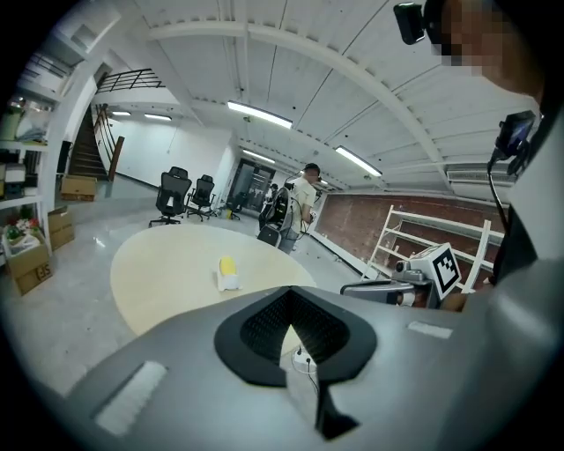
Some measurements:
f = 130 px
Q: Find the depth of pixel (196, 293). No need to be exact.
A: 0.4 meters
Q: Check which of pixel (278, 221) and the soap @ (226, 269) is farther from the camera.
A: Pixel (278, 221)
Q: Where along the depth axis is pixel (337, 175), counting from the camera? No need to be exact.
A: 4.9 meters
